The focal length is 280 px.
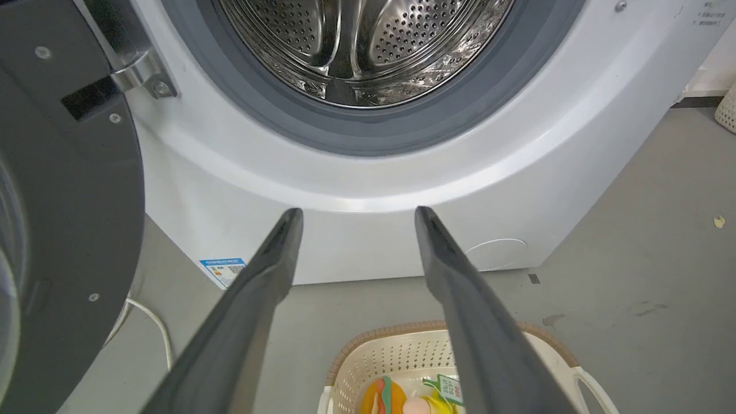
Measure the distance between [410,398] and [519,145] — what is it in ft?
1.143

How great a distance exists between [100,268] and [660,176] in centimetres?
111.1

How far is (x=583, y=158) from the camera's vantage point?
31.7 centimetres

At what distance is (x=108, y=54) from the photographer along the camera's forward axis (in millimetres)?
214

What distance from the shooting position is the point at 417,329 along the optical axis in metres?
0.350

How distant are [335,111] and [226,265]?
1.018 ft

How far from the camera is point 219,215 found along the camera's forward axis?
366 millimetres

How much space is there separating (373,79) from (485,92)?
0.401m

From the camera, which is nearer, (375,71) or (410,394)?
(410,394)

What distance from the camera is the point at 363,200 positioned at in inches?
14.74

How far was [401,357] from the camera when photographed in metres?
0.400

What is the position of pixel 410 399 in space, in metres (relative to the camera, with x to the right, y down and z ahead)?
(0.062, 0.262, 0.361)

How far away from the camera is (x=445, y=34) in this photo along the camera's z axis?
0.569 meters

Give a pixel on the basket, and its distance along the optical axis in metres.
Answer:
(397,353), 0.387 metres

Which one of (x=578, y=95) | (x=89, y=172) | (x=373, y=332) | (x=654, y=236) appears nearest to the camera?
(x=89, y=172)

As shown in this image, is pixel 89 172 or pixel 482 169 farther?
pixel 482 169

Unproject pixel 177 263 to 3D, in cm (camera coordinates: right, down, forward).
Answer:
(-40.8, 14.0, 60.9)

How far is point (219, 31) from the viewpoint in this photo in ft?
0.779
